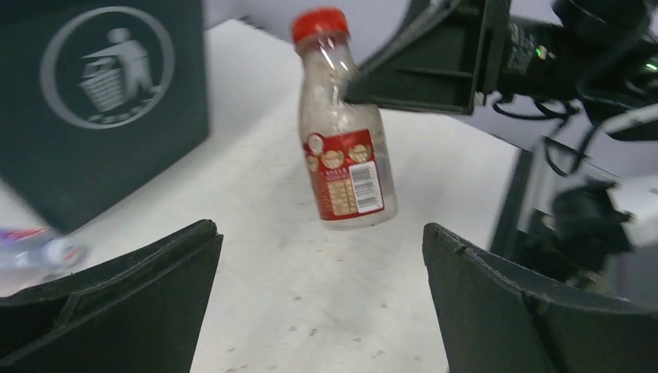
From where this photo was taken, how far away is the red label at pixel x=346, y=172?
approximately 23cm

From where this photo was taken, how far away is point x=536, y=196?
approximately 59cm

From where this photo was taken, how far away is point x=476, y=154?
approximately 64cm

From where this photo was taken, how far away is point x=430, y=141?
approximately 64cm

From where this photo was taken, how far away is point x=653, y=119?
approximately 25cm

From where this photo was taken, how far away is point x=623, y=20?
approximately 23cm

